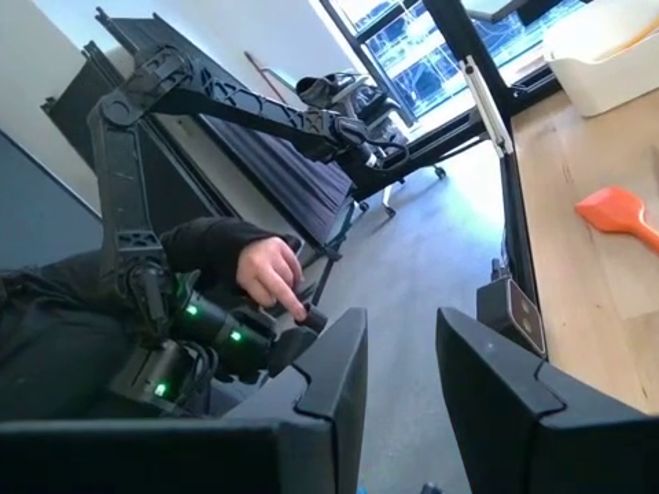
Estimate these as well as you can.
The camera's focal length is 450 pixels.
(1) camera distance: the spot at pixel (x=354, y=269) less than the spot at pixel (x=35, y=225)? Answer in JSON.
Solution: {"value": false}
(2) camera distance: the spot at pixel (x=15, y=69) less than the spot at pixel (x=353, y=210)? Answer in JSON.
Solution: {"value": true}
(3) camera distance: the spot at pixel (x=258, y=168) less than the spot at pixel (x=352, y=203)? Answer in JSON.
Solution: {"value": true}
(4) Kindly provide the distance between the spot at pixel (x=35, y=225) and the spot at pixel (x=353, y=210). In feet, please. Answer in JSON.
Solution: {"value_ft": 6.8}
